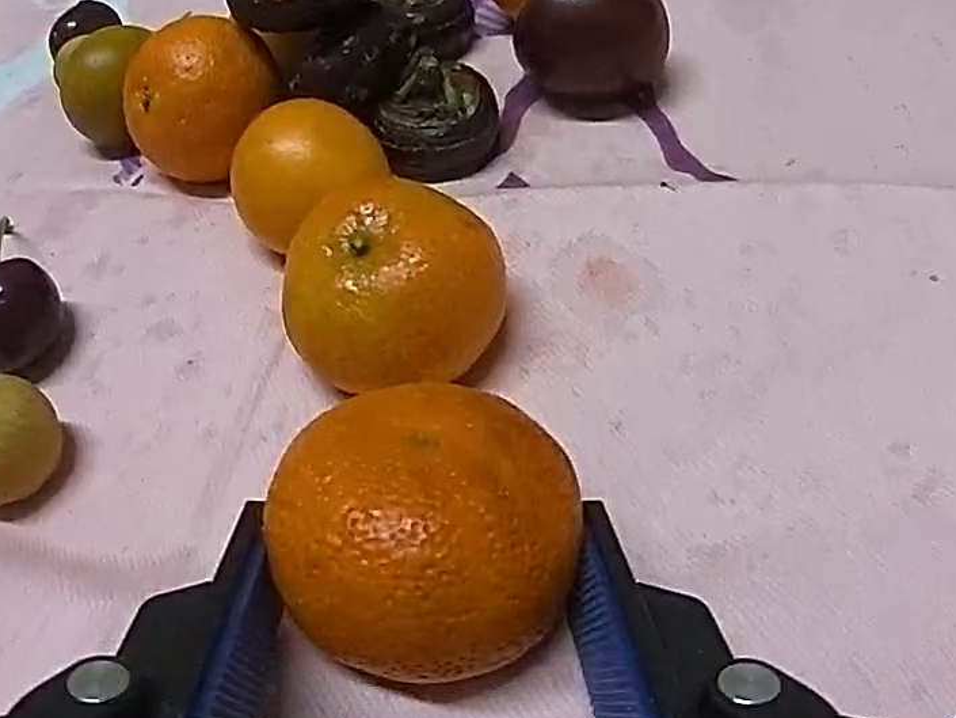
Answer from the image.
> If a tool must reach the small round yellow-green fruit @ 3,440 from the side facing the large orange mandarin @ 425,506, is that right or left, from the camera's view?
right
> If they were matching objects, which would take up fewer pixels in this wrist-camera shot, the large orange mandarin @ 425,506 or the small round yellow-green fruit @ 3,440?
the small round yellow-green fruit
> Subtracting the camera distance of the large orange mandarin @ 425,506 from that of the small round yellow-green fruit @ 3,440, is the result positive or negative?
positive
> Putting the small round yellow-green fruit @ 3,440 and the large orange mandarin @ 425,506 in a lunchbox without changing their sideways order in the image, on which side does the small round yellow-green fruit @ 3,440 end up: right or left?
left
